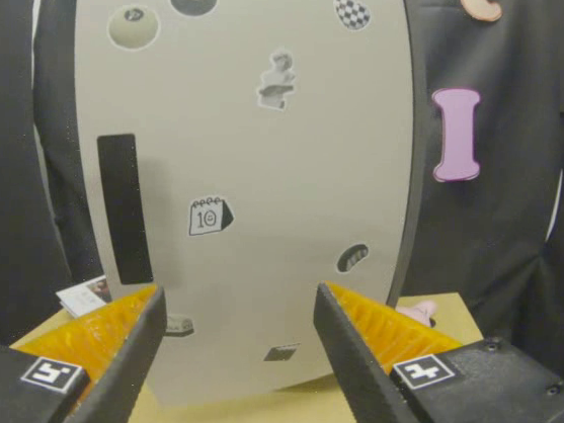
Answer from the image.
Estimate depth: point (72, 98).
~91.2 centimetres

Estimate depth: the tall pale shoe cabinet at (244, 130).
~30.0 centimetres

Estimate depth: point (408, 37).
~34.8 centimetres

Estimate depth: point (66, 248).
~110.0 centimetres

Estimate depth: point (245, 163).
~31.2 centimetres

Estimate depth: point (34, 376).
~6.4 centimetres

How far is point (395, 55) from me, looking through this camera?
~34.7 centimetres

